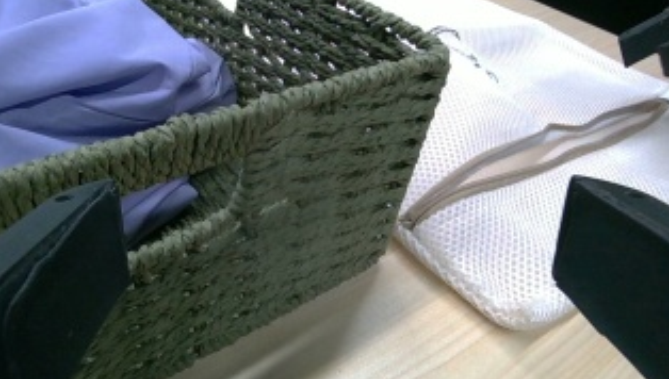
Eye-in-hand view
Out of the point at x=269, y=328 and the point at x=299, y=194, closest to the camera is the point at x=299, y=194.
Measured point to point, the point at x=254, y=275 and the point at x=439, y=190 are 0.13 m apart.
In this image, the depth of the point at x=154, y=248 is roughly 0.14 m.
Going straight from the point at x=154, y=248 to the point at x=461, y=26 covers 0.47 m.
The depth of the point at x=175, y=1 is 0.33 m.
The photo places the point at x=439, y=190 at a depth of 0.27 m.
